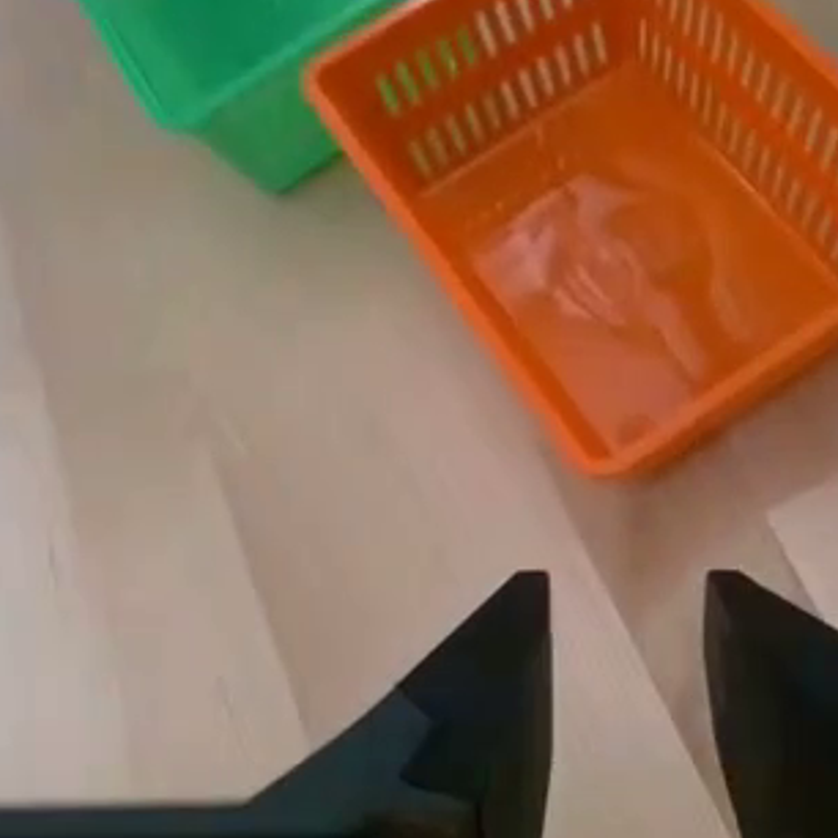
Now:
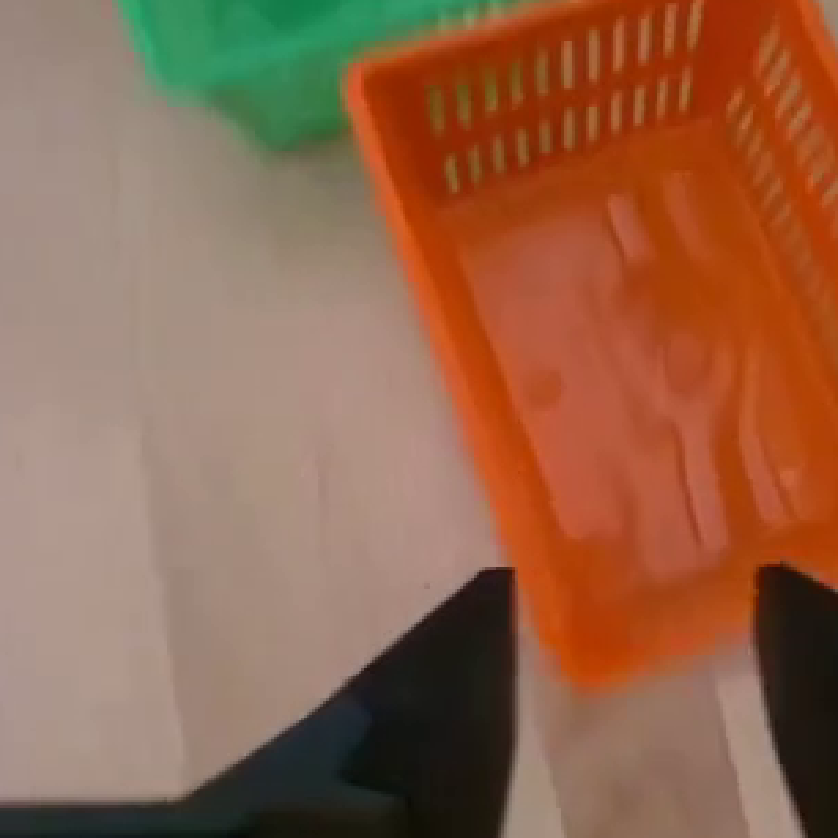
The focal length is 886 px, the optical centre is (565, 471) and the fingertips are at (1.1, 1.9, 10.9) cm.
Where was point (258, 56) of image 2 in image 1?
[235, 85]
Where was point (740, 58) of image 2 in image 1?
out of view
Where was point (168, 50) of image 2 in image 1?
[164, 98]
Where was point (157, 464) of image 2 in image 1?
[230, 468]
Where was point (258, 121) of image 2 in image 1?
[256, 167]
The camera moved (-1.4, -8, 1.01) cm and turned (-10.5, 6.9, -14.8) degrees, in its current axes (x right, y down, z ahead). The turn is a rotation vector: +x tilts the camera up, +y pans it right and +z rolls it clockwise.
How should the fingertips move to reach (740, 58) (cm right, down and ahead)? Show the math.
Match in image 1: out of view, so can't triangulate
Depth ≈ 23.8 cm
Right of the camera = (x - centre x) · depth / focal length = (740 - 565) · 23.8 / 886 = 4.7 cm
Down from the camera = (y - centre y) · depth / focal length = (58 - 471) · 23.8 / 886 = -11.1 cm
From the fingertips = (right, down, depth) - fingertips = (4.7, -11.1, 23.8) - (1.1, 1.9, 10.9) = (3.6, -13.0, 12.9) cm
Is that point where the fingertips would close? no
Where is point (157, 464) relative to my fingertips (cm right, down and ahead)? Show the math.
Match in image 1: (230, 468)
Lens distortion: small
With the camera's turn undone = (230, 468) rotated by (10.5, -6.9, 14.8) degrees = (126, 192)
Parallax in y = 192 - 464 = -272 px
Pixels from centre = 192 - 471 = -279 px
Depth = (focal length · move down - pixels from centre · move ahead) / parallax = (886 · (-8) - (-279) · 1.01) / (-272) = (-7088 - (-281.79)) / (-272) = -6806.21 / (-272) = 25.0 cm
Right of the camera = (x - centre x) · depth / focal length = (157 - 565) · 25.0 / 886 = -11.5 cm
Down from the camera = (y - centre y) · depth / focal length = (464 - 471) · 25.0 / 886 = -0.2 cm
From the fingertips = (right, down, depth) - fingertips = (-11.5, -0.2, 25.0) - (1.1, 1.9, 10.9) = (-12.6, -2.1, 14.1) cm
Is that point where the fingertips would close? no
